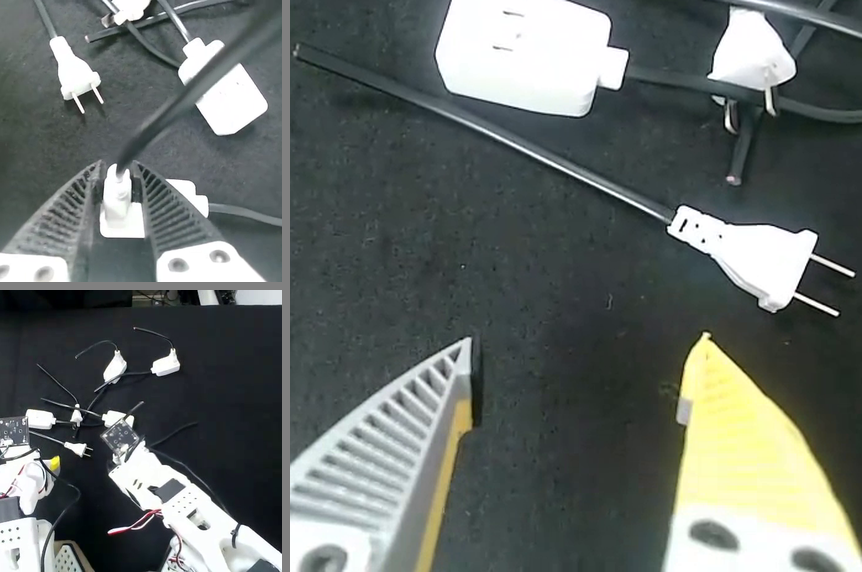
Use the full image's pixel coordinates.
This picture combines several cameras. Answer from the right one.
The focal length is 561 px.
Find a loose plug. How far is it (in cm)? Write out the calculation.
Position in the image: (748, 247)
Edges: (751, 295), (765, 224)
Apparent span = sqrt((765 - 751)^2 + (295 - 224)^2) = 72 px
True span ≈ 2.1 cm
Distance = focal length * true span / apparent span = 561 * 2.1 / 72 = 16.4 cm
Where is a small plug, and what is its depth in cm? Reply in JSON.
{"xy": [754, 59], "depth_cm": 16.7}
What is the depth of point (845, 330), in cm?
16.7
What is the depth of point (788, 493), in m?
0.088
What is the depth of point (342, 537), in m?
0.071
